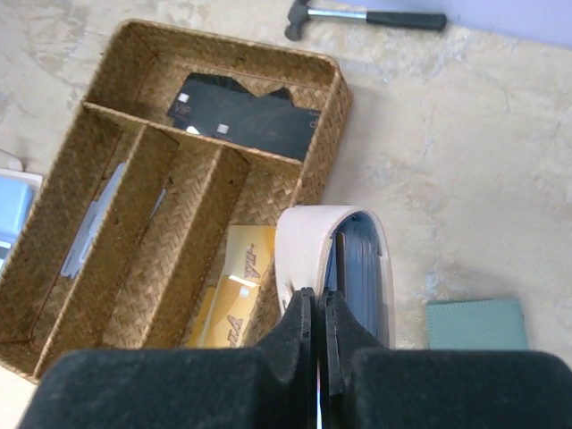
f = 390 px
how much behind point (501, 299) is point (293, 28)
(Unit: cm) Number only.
12.7
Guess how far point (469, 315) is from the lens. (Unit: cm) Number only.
30.2
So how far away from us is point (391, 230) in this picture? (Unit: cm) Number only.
35.5
